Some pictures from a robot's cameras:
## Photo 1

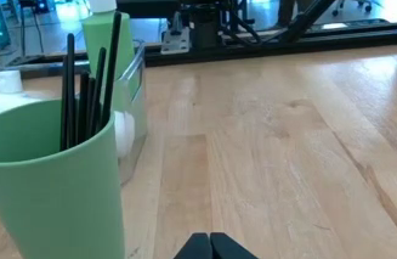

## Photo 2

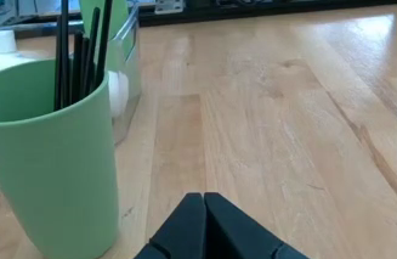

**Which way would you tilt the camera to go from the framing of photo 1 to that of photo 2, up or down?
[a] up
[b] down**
b

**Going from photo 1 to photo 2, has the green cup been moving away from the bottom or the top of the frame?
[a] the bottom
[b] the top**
a

